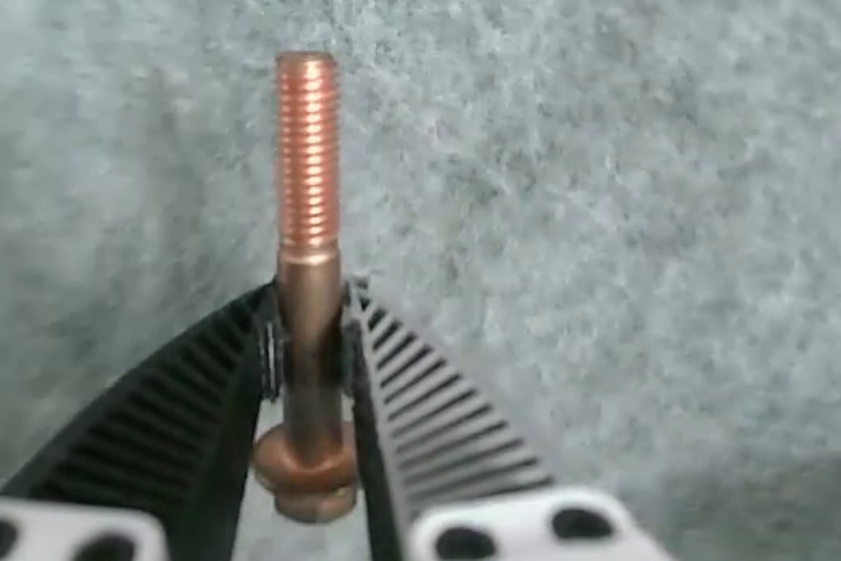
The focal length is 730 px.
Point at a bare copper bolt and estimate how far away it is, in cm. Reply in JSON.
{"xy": [305, 171], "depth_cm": 11.4}
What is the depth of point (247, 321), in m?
0.120
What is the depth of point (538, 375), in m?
0.187
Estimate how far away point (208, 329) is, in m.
0.114
